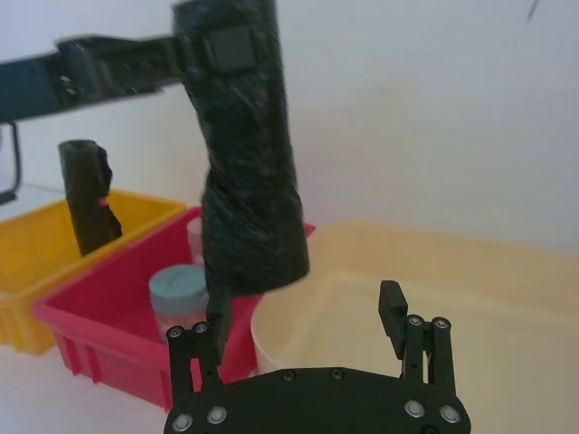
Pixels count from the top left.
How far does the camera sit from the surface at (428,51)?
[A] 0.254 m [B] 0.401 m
[B]
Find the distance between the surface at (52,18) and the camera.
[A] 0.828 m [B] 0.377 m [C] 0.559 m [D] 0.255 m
[C]
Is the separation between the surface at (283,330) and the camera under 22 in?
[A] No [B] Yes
[B]
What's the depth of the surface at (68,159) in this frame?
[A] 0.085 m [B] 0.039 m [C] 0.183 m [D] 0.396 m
[D]
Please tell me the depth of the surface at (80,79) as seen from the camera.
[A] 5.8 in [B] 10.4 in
[A]
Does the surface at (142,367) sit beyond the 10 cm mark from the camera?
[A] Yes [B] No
[A]
